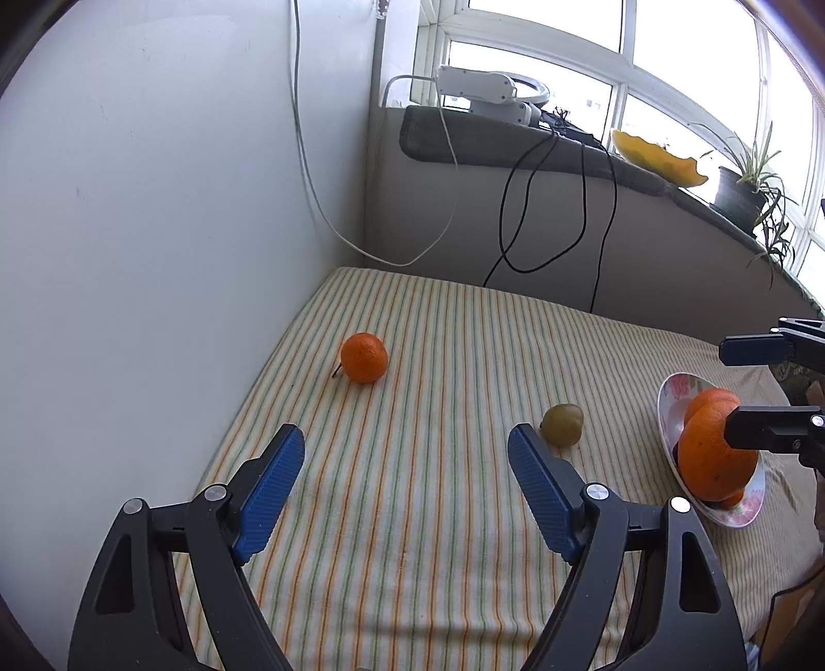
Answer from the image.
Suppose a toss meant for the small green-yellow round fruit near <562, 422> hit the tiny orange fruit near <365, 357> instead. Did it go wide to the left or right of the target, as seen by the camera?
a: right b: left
b

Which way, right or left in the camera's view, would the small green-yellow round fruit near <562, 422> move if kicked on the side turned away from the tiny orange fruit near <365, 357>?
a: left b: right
a

